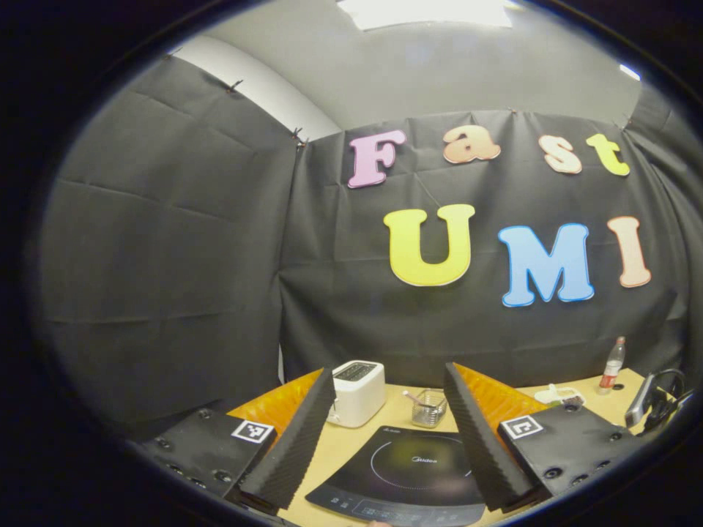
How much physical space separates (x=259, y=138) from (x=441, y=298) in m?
1.283

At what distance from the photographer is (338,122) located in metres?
2.722

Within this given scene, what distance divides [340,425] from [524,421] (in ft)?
2.243

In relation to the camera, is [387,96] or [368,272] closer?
[368,272]

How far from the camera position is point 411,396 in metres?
0.499

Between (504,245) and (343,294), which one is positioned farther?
(343,294)

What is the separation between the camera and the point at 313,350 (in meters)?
0.954

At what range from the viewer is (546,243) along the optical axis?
631 mm

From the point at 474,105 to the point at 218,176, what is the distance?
9.021 feet

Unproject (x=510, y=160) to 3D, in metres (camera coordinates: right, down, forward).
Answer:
(0.653, -0.509, 0.734)

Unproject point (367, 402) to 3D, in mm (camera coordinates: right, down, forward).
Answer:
(33, 452, 559)

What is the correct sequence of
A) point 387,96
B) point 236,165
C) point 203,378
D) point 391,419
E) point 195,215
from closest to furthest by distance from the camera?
point 391,419
point 203,378
point 195,215
point 236,165
point 387,96

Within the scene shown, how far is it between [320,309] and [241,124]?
115.0 cm

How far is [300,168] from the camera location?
120.7cm

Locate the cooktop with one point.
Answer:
(403, 468)

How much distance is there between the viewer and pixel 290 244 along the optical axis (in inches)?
41.88

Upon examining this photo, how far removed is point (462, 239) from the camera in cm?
77.4

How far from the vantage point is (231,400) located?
2.183ft
